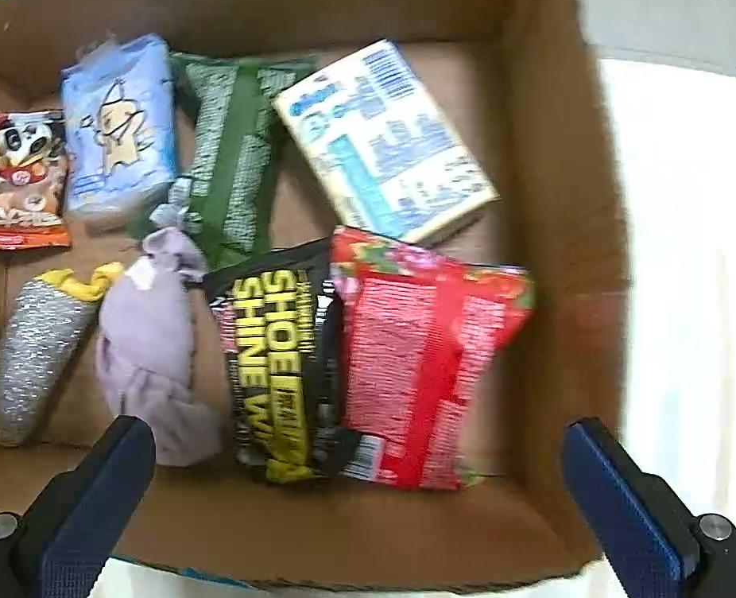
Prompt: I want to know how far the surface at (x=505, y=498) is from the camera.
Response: 7.7 inches

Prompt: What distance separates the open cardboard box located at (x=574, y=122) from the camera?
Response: 6.1 inches

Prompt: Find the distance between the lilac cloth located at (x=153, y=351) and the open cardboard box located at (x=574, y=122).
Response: 7.8 inches

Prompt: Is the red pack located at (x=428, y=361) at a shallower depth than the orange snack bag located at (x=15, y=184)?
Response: yes

